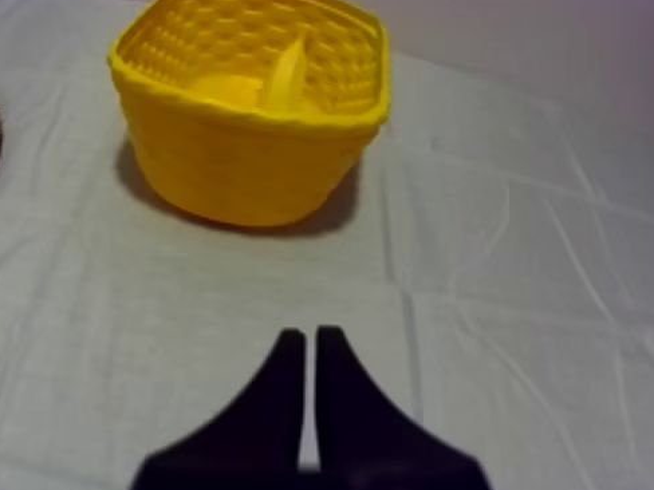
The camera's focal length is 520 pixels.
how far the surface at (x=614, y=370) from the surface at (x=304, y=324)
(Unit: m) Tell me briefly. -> 0.246 metres or so.
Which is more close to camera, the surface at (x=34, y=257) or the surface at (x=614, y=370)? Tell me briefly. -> Looks like the surface at (x=34, y=257).
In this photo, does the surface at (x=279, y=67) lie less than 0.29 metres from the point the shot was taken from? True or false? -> false
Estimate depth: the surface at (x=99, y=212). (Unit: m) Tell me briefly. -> Estimated at 0.332 metres.
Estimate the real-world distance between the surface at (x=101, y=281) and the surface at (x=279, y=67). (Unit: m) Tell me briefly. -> The distance is about 0.225 metres.
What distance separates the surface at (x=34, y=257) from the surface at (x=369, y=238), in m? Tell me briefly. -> Somewhere around 0.233 metres.
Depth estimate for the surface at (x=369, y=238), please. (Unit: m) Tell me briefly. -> It's about 0.380 metres away.
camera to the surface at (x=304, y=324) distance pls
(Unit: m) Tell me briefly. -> It's roughly 0.316 metres from the lens.
